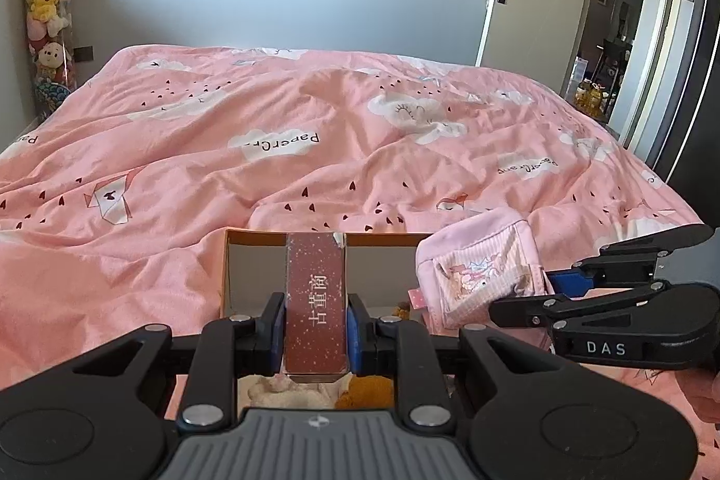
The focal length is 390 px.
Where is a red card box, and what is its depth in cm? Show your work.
Location: (316, 304)
Endpoints: (286, 307), (346, 306)
Size in pixels = √((346 - 286)² + (307 - 306)²) = 60 px
Actual size ≈ 2.0 cm
Depth = focal length × actual size / size in pixels = 390 × 2.0 / 60 = 13.0 cm
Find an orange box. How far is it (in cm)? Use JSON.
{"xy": [253, 235], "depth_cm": 35.6}
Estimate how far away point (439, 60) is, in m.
2.179
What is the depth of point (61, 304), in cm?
31.2
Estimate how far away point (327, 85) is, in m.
0.846
